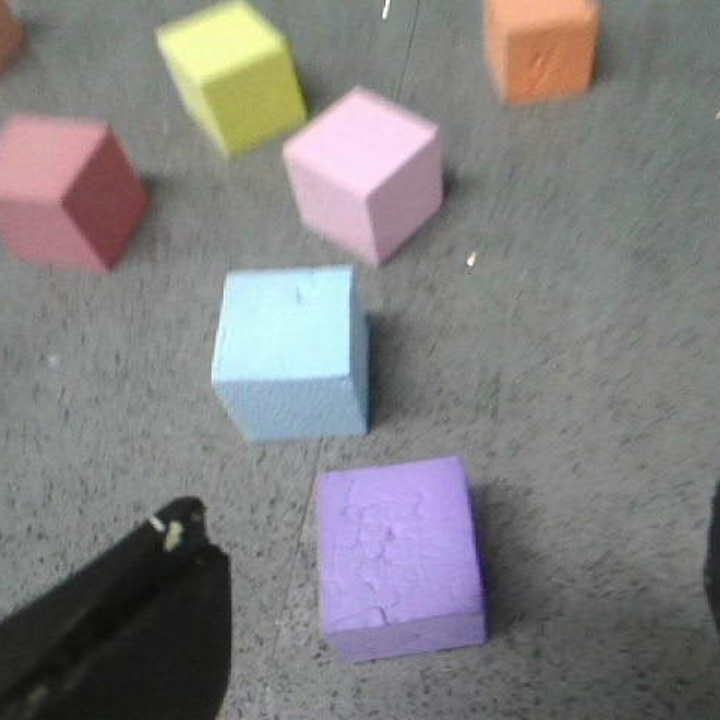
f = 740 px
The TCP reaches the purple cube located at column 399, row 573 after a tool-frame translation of 2.1 centimeters left, 10.3 centimeters down and 12.5 centimeters forward.
